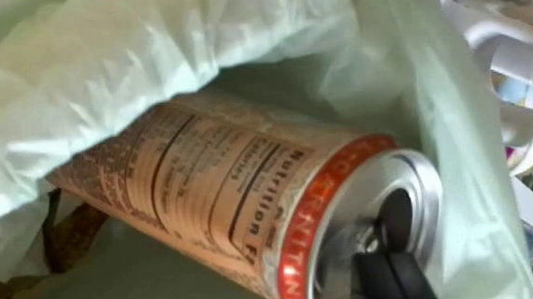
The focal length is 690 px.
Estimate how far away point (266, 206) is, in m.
0.163
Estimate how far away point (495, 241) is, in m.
0.190
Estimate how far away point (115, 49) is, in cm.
13.8
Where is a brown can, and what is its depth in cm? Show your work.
Pixel: (204, 187)
Edges: (212, 268), (300, 116)
Size in pixels = sqrt((300 - 212)^2 + (268 - 116)^2) = 176 px
Physical size: about 4.6 cm
Depth = focal length * physical size / size in pixels = 690 * 4.6 / 176 = 18.0 cm
